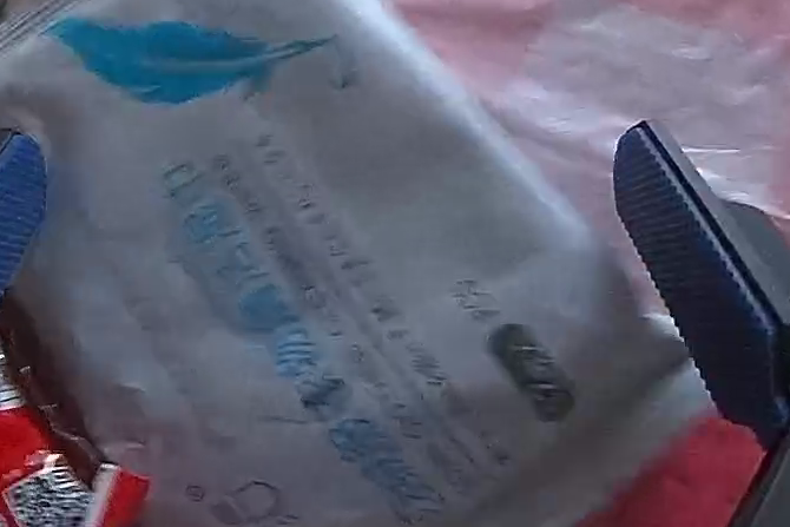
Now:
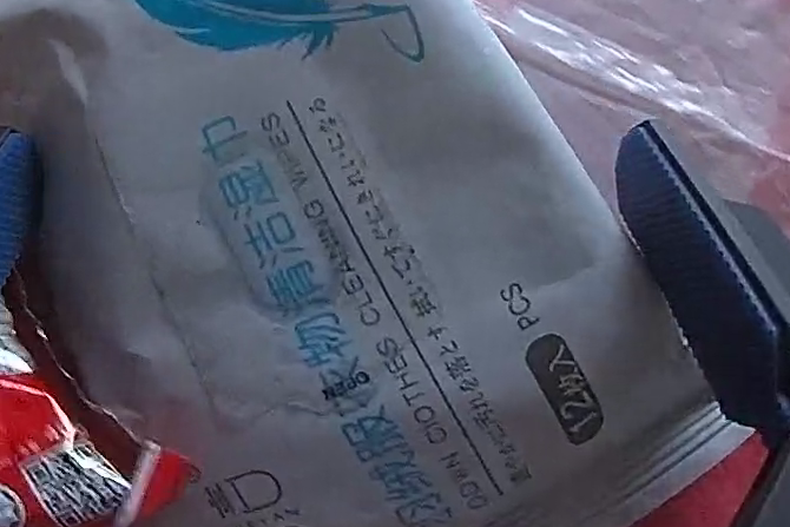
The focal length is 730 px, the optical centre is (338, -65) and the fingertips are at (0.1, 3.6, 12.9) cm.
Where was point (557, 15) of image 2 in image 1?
[554, 86]
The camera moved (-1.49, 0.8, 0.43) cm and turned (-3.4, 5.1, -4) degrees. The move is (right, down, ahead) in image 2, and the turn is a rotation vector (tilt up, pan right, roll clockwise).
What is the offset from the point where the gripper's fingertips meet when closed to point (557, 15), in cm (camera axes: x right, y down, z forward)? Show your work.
Same point in image 1: (554, 86)
Lens distortion: small
Without the rotation = (554, 86) rotated by (3.4, -5.1, 4) degrees = (474, 51)
Shift in x = 474 - 557 = -83 px
Pixels from centre = 474 - 338 = 136 px
Depth = (focal length * move right - pixels from centre * move ahead) / shift = (730 * (-1.49) - 136 * 0.43) / (-83) = (-1087.7 - 58.48) / (-83) = -1146.18 / (-83) = 13.8 cm
Right of the camera = (x - centre x) * depth / focal length = (557 - 338) * 13.8 / 730 = 4.1 cm
Down from the camera = (y - centre y) * depth / focal length = (15 - (-65)) * 13.8 / 730 = 1.5 cm
Offset = (right, down, depth) - fingertips = (4.1, 1.5, 13.8) - (0.1, 3.6, 12.9) = (4.0, -2.1, 0.9) cm
Between the fingers? maybe
